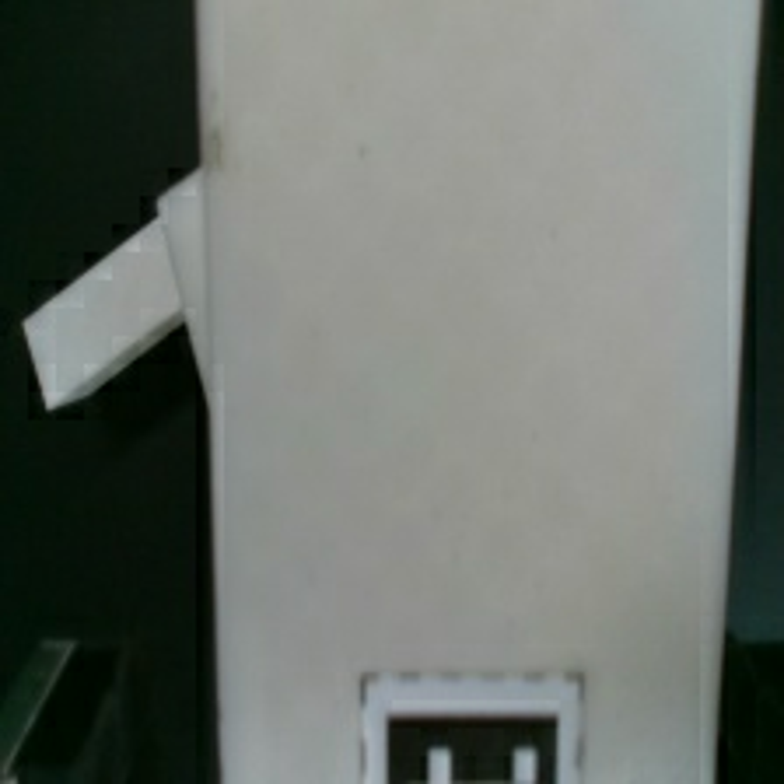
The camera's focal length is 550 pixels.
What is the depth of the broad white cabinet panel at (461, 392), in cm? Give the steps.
True size ≈ 5.6 cm
Endpoints: (208, 392), (736, 392)
Apparent size = 736 - 208 = 528 px
Depth = focal length * true size / apparent size = 550 * 5.6 / 528 = 5.8 cm
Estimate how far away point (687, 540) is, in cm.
6.1
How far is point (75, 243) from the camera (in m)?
0.23
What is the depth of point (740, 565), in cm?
24.3
